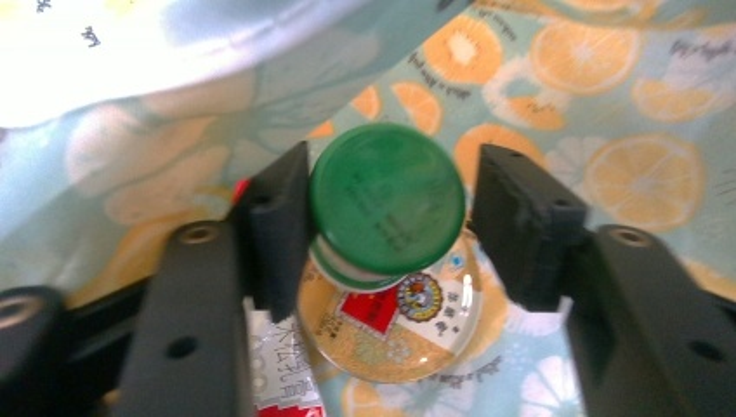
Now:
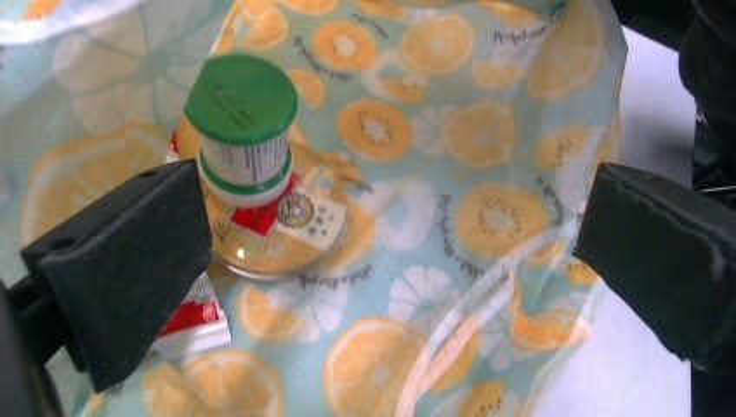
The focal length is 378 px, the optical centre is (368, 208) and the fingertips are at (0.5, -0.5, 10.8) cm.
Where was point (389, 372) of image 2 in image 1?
out of view
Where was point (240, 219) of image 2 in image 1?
[353, 309]
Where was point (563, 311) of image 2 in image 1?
out of view
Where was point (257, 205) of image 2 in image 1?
[374, 291]
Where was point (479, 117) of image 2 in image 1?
[641, 157]
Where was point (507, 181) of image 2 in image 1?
[681, 251]
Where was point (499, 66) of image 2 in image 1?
[676, 90]
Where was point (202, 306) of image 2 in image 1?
[306, 410]
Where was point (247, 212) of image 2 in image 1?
[361, 299]
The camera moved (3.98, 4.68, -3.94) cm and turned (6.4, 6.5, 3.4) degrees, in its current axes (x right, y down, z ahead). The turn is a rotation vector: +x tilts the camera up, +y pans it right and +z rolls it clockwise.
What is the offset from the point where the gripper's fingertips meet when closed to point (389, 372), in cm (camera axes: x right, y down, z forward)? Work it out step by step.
Match in image 1: out of view, so can't triangulate
Depth by eye ≈ 17.3 cm
Right of the camera = (x − centre x) × depth / focal length = (389 − 368) × 17.3 / 378 = 1.0 cm
Down from the camera = (y − centre y) × depth / focal length = (372 − 208) × 17.3 / 378 = 7.5 cm
Offset = (right, down, depth) − fingertips = (1.0, 7.5, 17.3) − (0.5, -0.5, 10.8) = (0.5, 8.0, 6.5) cm
Between the fingers? no
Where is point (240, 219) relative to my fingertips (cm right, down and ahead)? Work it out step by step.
Match in image 1: (353, 309)
Lens distortion: small
With the camera's turn undone = (353, 309) rotated by (-6.4, -6.5, -3.4) degrees = (316, 359)
Shift in y = 359 − 219 = 140 px
Pixels from centre = 359 − 208 = 151 px
Depth = (focal length × move down − pixels from centre × move ahead) / shift = (378 × 4.68 − 151 × (-3.94)) / 140 = (1769.04 − (-594.94)) / 140 = 2363.98 / 140 = 16.9 cm
Right of the camera = (x − centre x) × depth / focal length = (240 − 368) × 16.9 / 378 = -5.7 cm
Down from the camera = (y − centre y) × depth / focal length = (219 − 208) × 16.9 / 378 = 0.5 cm
Offset = (right, down, depth) − fingertips = (-5.7, 0.5, 16.9) − (0.5, -0.5, 10.8) = (-6.2, 1.0, 6.1) cm
Between the fingers? no
